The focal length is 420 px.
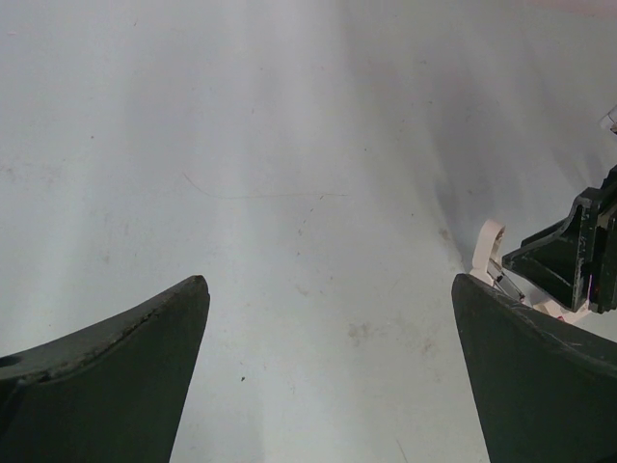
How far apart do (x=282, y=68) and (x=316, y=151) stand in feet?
0.400

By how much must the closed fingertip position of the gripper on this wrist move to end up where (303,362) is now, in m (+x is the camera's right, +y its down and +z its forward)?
(-0.012, 0.094, 0.207)

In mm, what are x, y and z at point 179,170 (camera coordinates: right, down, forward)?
(-125, -60, 414)

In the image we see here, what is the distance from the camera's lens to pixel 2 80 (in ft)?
1.384

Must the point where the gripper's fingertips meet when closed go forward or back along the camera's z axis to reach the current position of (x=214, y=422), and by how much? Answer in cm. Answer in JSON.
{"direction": "forward", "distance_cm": 17.7}

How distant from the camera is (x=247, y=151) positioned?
43.8 centimetres

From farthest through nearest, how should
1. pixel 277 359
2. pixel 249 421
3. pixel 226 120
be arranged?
pixel 226 120
pixel 277 359
pixel 249 421

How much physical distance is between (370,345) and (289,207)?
15.4 centimetres

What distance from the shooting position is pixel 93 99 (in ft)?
1.415

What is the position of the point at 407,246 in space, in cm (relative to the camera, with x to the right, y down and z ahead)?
(10.3, 1.5, 42.3)

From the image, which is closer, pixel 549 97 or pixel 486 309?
pixel 486 309

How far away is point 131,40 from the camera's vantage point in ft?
1.556

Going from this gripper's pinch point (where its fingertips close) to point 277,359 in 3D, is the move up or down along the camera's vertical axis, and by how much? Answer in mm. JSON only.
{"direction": "down", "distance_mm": 90}

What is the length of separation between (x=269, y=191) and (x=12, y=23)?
32.6cm

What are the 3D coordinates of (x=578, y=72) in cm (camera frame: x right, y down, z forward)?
(42.1, -24.7, 61.2)

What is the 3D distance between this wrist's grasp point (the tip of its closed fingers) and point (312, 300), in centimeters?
23.7

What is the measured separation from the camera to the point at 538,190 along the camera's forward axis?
49.1 centimetres

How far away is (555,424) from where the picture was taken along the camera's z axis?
0.251 ft

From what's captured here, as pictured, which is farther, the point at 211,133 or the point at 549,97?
the point at 549,97

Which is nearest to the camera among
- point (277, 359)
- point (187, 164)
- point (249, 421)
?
point (249, 421)

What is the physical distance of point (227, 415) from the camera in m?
0.329

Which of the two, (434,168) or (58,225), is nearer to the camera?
(58,225)

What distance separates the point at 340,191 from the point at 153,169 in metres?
0.186

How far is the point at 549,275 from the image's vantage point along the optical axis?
1.076ft

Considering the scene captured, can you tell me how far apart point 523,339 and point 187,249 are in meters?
0.331

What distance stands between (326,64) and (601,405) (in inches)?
20.07

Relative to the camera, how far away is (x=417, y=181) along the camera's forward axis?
0.462 metres
